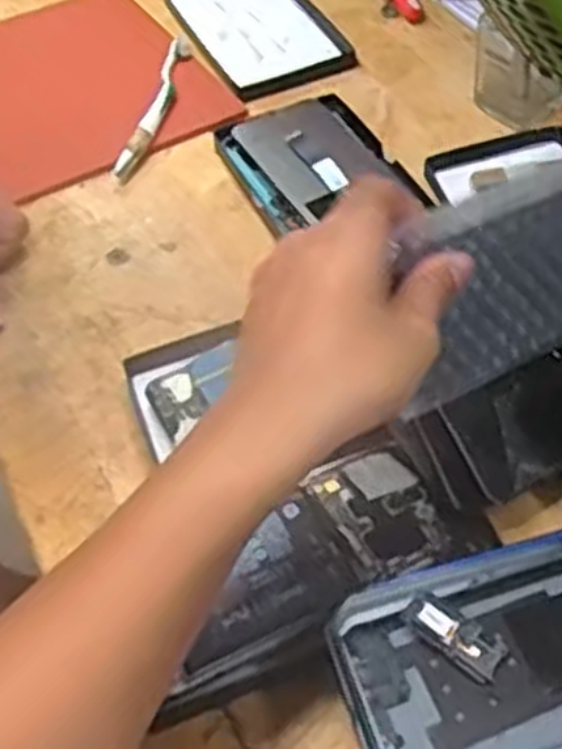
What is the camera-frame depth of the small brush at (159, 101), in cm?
77.8
